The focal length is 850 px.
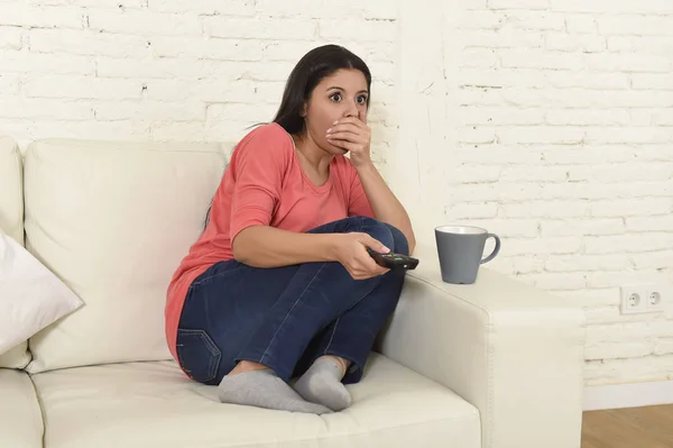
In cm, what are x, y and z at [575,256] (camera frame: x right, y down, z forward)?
(78, 11, 275)

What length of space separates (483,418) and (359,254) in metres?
0.38

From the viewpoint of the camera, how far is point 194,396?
162 centimetres

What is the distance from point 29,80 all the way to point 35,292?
0.66m

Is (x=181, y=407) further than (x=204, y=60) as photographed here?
No

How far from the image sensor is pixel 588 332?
2.79m

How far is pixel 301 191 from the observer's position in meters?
1.90

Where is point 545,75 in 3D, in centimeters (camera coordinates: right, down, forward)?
(65, -46, 265)

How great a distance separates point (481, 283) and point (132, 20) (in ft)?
3.80

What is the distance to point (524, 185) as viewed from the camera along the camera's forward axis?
2.67 metres

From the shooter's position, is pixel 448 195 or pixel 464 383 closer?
pixel 464 383

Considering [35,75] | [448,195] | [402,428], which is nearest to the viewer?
[402,428]

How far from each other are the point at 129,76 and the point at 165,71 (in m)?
0.10

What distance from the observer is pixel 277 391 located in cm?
155

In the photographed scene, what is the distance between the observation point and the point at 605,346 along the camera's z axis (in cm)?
282

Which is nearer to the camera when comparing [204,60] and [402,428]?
[402,428]

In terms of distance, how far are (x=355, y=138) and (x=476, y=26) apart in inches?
33.5

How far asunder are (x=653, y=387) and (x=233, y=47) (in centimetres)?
178

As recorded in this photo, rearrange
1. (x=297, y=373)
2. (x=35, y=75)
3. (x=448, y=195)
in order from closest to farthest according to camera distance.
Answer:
(x=297, y=373), (x=35, y=75), (x=448, y=195)

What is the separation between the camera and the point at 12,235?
1885 millimetres

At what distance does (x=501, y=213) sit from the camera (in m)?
2.66

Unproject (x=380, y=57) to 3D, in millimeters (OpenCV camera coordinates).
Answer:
(129, -484, 2473)

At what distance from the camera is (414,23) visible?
97.8 inches
